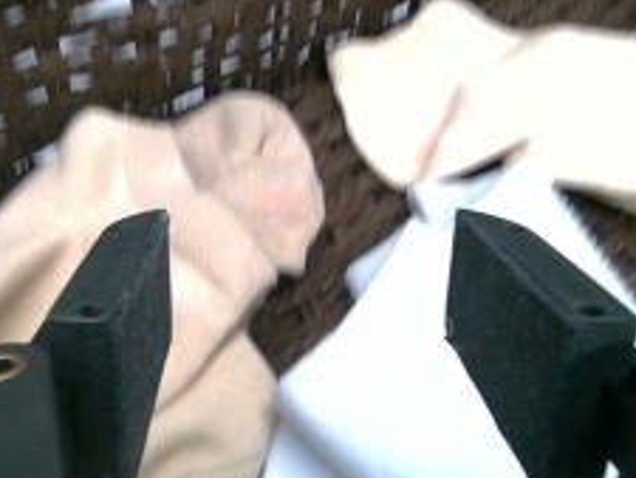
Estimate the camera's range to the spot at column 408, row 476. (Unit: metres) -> Depth: 0.128 metres.
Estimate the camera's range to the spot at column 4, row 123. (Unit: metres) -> Approximately 0.168 metres.
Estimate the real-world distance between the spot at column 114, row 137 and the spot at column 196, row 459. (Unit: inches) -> 3.7 inches or so.
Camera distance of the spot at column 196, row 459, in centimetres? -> Approximately 13.3 centimetres.
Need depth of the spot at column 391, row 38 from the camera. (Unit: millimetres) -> Roughly 237 millimetres.
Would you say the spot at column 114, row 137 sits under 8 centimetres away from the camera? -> No.
